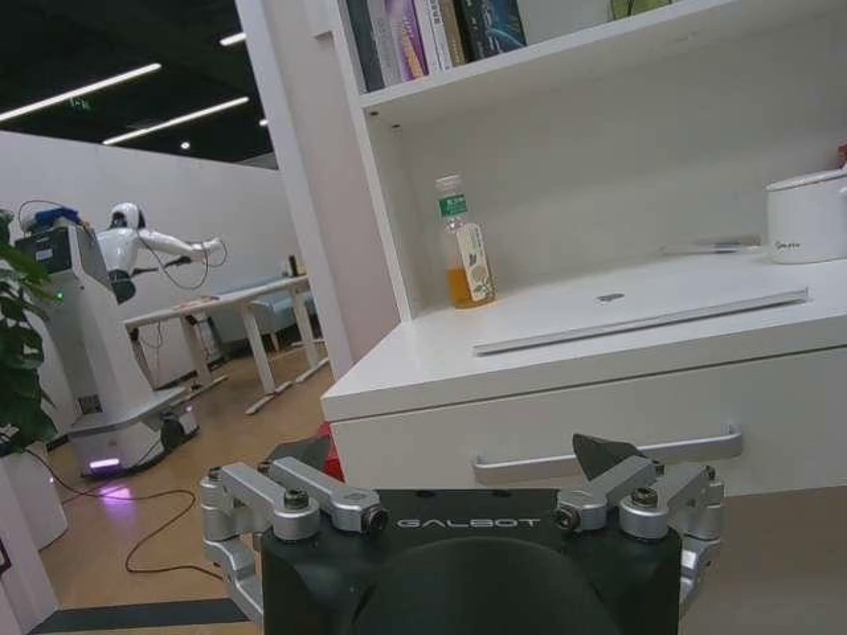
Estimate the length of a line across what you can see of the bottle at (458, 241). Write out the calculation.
Physical size ≈ 6.0 cm
Edges: (442, 244), (482, 238)
Apparent size = √((482 − 442)² + (244 − 238)²) = 40 px
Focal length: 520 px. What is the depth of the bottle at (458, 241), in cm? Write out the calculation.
Distance = focal length × physical size ÷ apparent size = 520 × 6.0 ÷ 40 = 78.0 cm
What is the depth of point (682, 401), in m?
0.432
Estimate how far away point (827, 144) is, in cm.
85.0
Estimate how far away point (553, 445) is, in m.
0.459
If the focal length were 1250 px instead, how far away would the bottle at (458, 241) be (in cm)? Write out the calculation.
Distance = focal length × physical size ÷ apparent size = 1250 × 6.0 ÷ 40 = 187.5 cm
